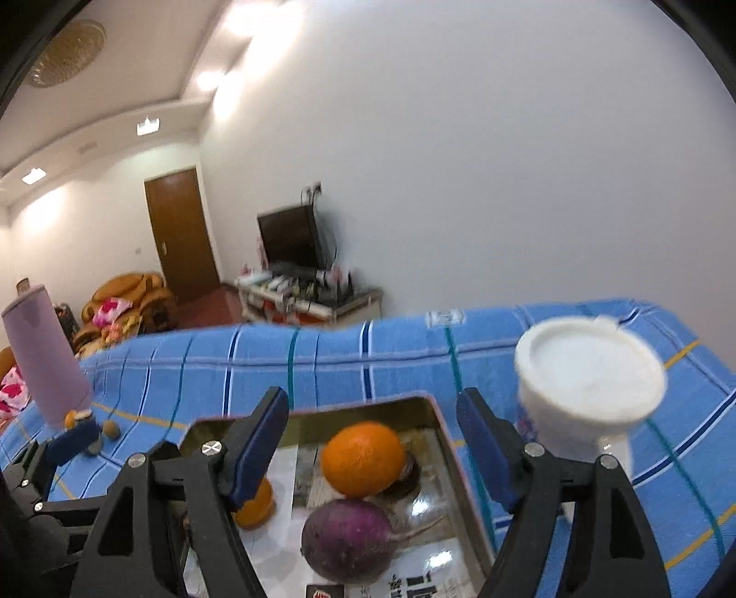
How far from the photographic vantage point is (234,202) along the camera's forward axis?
109.55 inches

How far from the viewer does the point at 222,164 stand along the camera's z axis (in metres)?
2.72

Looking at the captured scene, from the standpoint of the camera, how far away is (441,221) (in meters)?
1.17

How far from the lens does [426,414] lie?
0.20m

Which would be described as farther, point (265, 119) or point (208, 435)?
point (265, 119)

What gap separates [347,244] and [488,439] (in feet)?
5.50

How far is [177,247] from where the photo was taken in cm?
354.7

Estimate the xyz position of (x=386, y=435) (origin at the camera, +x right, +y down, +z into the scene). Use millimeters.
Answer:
(8, 63, 142)

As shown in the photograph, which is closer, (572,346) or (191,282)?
(572,346)

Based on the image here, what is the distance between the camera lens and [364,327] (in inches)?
11.20

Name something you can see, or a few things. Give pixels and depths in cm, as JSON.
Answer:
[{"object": "purple round vegetable", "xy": [350, 541], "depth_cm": 10.3}, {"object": "white mug", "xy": [589, 391], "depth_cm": 10.8}]

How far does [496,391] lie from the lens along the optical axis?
0.715 feet

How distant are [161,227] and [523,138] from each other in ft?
15.04

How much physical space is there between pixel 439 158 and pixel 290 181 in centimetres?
125.2

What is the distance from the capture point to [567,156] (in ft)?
2.20

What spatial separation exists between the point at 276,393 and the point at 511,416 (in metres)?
0.19

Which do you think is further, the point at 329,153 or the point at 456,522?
the point at 329,153

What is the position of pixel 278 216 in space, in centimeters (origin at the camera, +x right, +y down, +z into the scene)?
(-66.6, -72.0, 185.6)
